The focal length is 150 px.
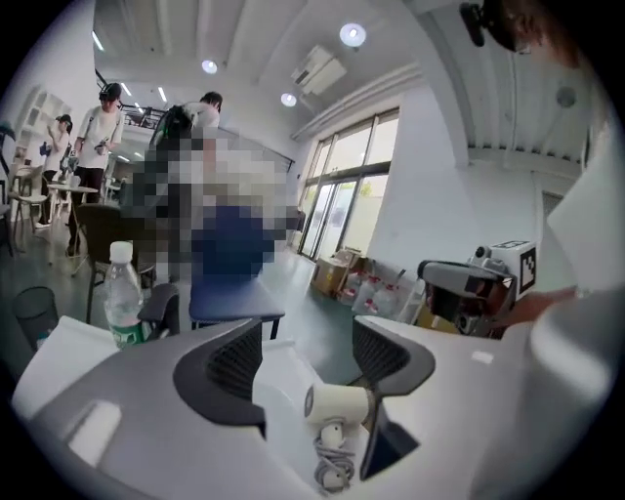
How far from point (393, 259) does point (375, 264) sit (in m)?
0.376

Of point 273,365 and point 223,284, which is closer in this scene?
point 273,365

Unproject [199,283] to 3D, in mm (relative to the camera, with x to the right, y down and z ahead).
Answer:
(-515, 169, 590)

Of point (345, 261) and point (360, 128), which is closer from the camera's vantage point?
point (345, 261)

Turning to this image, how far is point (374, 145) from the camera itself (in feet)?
10.257

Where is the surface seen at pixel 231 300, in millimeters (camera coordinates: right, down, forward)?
(-338, 229, 580)

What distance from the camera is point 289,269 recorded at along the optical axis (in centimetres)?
298.5

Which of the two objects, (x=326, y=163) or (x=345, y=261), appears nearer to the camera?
(x=345, y=261)

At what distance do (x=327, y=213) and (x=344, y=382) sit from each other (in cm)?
376.2

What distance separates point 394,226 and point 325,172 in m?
3.224

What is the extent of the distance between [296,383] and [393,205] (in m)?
2.676

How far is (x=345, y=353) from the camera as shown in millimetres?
1059

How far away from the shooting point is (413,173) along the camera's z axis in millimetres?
2015

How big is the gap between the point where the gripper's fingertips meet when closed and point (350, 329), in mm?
1593

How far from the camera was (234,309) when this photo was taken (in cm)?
52.8

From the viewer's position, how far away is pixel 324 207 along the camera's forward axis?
415.8cm

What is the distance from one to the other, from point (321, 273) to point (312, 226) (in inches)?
99.10

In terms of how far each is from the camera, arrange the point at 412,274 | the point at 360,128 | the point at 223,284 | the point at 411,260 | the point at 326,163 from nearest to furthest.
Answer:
the point at 223,284
the point at 412,274
the point at 411,260
the point at 360,128
the point at 326,163

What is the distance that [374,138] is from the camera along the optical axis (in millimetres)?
3146

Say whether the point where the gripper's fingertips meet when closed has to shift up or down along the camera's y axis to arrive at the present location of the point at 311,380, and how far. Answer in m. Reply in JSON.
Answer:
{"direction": "down", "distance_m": 0.258}

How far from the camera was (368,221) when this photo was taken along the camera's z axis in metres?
2.951

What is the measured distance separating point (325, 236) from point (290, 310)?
2.664 m

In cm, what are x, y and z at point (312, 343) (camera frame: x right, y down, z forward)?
(2.9, 80.3, 111.4)

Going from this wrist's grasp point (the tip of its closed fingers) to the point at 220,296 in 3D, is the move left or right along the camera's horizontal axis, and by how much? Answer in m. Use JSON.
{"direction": "left", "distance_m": 0.399}

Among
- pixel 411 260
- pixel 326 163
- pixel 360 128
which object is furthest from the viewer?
pixel 326 163

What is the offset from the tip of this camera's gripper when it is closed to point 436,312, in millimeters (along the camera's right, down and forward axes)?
(170, 37, 51)

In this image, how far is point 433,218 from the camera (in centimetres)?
174.1
